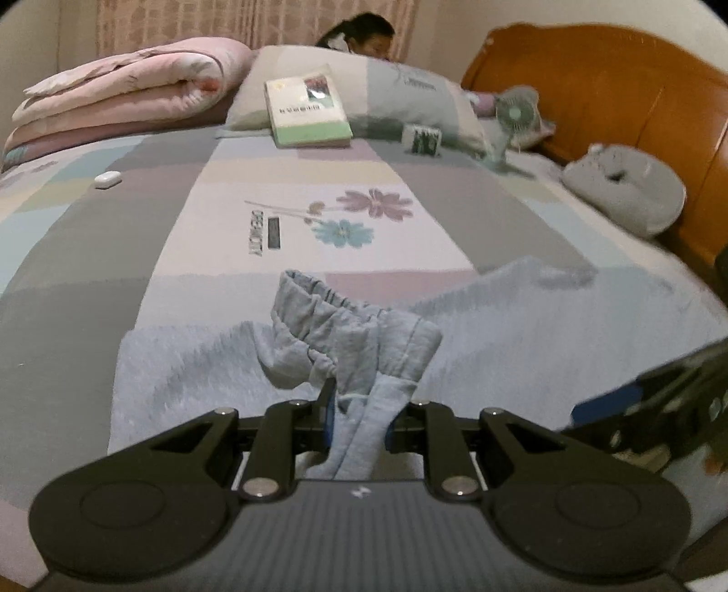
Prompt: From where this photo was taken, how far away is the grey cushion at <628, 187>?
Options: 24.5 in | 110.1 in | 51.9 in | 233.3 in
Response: 24.5 in

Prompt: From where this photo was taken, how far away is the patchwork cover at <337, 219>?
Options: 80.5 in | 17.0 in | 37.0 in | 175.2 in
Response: 17.0 in

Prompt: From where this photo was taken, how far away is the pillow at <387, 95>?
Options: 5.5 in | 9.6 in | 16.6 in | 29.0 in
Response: 29.0 in

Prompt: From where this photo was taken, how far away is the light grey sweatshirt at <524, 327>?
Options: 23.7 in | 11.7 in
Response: 11.7 in

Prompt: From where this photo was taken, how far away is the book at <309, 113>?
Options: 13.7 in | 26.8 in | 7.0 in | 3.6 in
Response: 26.8 in

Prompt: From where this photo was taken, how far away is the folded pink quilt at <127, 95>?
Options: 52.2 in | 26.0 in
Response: 26.0 in

